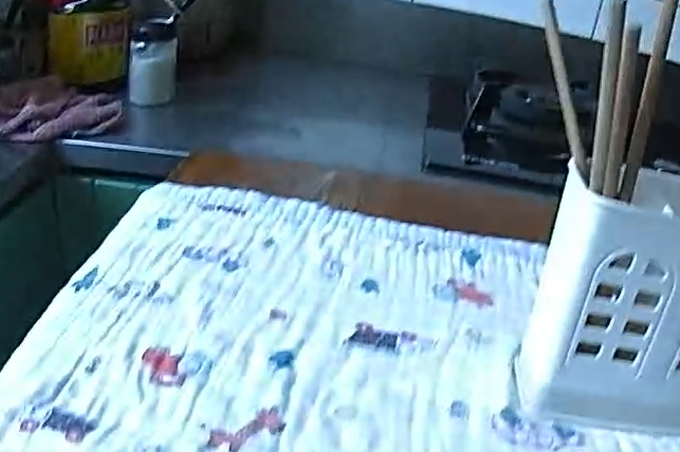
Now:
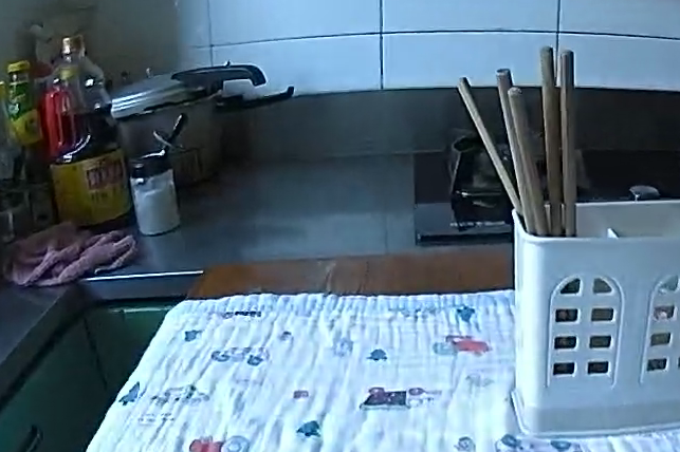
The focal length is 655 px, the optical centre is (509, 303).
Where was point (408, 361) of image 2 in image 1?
[403, 300]
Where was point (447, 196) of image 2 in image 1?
[461, 127]
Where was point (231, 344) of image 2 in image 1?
[207, 242]
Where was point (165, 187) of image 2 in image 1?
[166, 57]
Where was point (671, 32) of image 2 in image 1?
out of view
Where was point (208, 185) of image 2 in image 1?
[211, 63]
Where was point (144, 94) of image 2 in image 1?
out of view
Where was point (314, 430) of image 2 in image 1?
[288, 361]
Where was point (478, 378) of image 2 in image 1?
[479, 334]
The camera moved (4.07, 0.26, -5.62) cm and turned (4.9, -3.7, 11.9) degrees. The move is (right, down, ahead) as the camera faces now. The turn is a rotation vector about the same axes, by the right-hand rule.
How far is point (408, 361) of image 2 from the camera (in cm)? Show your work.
Match in image 1: (403, 300)
Lens distortion: small
Without the rotation = (403, 300) rotated by (-4.9, 3.7, -11.9) degrees = (453, 373)
Shift in x = 453 − 408 = 45 px
Pixels from centre = 453 − 509 = -56 px
Depth = (focal length × move right − pixels from centre × move ahead) ÷ shift = (655 × 4.07 − (-56) × (-5.62)) ÷ 45 = (2665.85 − 314.72) ÷ 45 = 2351.13 ÷ 45 = 52.2 cm
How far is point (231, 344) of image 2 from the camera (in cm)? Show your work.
Match in image 1: (207, 242)
Lens distortion: too large to triangulate
Estimated depth ≈ 54.1 cm
